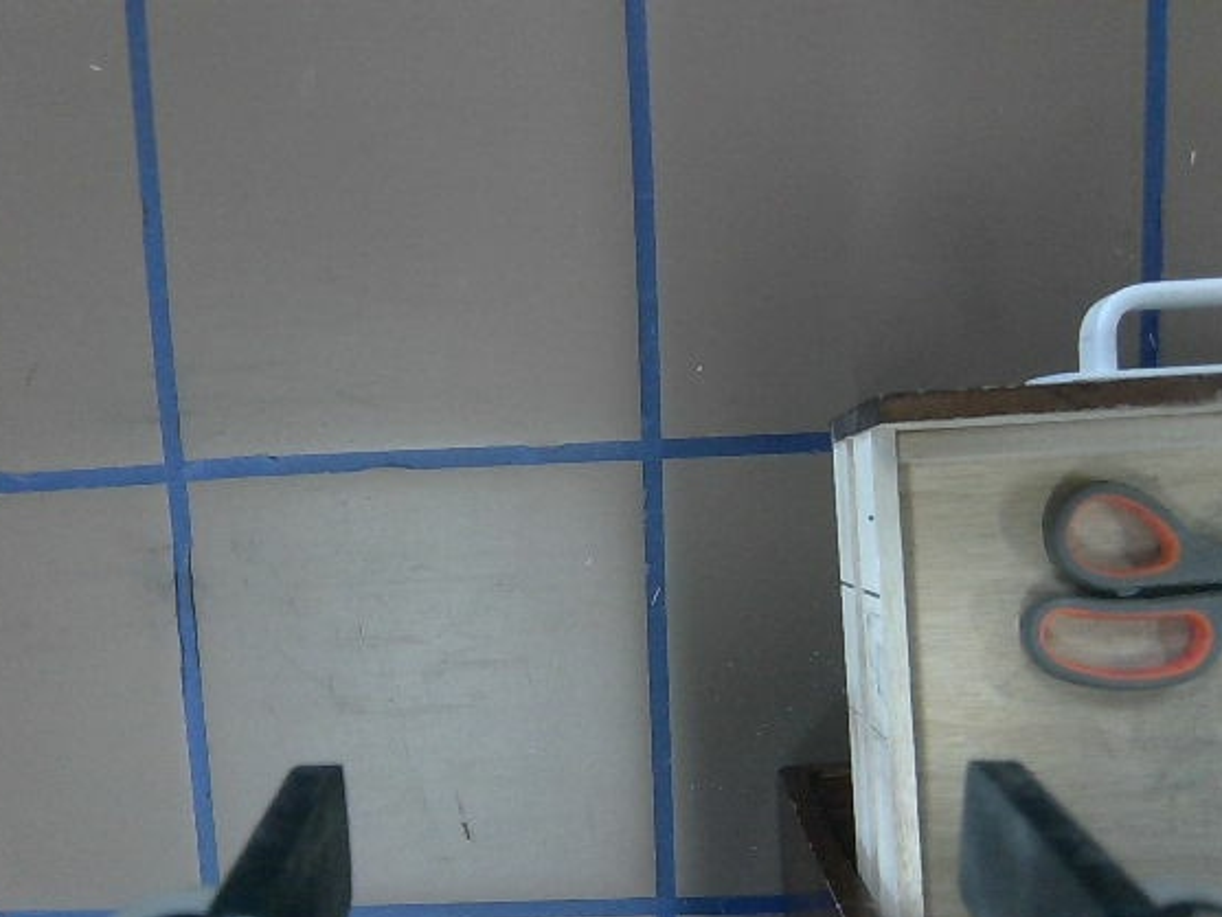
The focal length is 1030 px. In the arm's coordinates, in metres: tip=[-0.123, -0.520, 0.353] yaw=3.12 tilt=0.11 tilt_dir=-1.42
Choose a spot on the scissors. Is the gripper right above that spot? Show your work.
Scissors: at (1181, 593)
Going straight down, the gripper lands at: (634, 530)
Gap right in the picture: about 0.201 m
Gap up in the picture: about -0.013 m
Picture right, in the arm's axes = (cos(yaw), sin(yaw)) = (cos(3.12), sin(3.12)) = (-1.000, 0.022)
Picture up, in the arm's axes = (-sin(yaw), cos(yaw)) = (-0.022, -1.000)
Move = gap right * picture right + gap up * picture up = 0.201 * (-1.000, 0.022) + (-0.013) * (-0.022, -1.000) = (-0.201, 0.017) m
Goal = tip + move = (-0.123, -0.520) + (-0.201, 0.017) = (-0.324, -0.503) m
Length of the move = sqrt((-0.201)^2 + 0.017^2) = 0.202 m
Lined up (within 0.02 m)? 0.202 >= 0.02, so no
